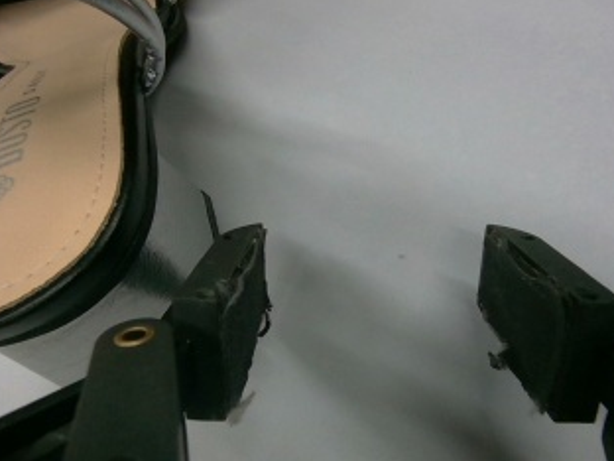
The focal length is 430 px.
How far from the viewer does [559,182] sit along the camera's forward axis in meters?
0.124

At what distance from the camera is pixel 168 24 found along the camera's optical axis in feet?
0.579

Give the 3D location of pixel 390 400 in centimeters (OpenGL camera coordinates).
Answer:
(2.1, -4.3, -10.6)

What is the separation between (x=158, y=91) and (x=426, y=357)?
0.474 feet

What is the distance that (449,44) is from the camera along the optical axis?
15.9 centimetres

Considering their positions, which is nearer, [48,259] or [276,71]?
[48,259]

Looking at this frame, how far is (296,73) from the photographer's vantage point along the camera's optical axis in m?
0.167

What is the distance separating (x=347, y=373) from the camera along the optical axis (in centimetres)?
11.1

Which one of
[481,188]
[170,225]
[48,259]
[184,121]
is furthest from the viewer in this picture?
[184,121]

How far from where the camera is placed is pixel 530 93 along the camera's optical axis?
0.141m

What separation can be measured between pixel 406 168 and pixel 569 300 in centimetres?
7.9

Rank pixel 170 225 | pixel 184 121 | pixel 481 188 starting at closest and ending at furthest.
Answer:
pixel 170 225, pixel 481 188, pixel 184 121

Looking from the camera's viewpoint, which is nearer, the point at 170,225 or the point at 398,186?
the point at 170,225

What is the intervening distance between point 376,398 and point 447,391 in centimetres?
1.8

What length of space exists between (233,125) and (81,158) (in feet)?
0.243

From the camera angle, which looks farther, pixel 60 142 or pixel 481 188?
pixel 481 188

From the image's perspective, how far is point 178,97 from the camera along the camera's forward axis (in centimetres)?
17.3

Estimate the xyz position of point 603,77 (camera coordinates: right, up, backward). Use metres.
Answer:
(0.101, 0.052, -0.138)

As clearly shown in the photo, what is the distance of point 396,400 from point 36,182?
0.311 ft

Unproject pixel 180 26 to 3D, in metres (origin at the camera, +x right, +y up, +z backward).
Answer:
(-0.054, 0.087, -0.185)

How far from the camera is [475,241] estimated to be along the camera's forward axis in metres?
0.121

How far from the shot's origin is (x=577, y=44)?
14.7 centimetres
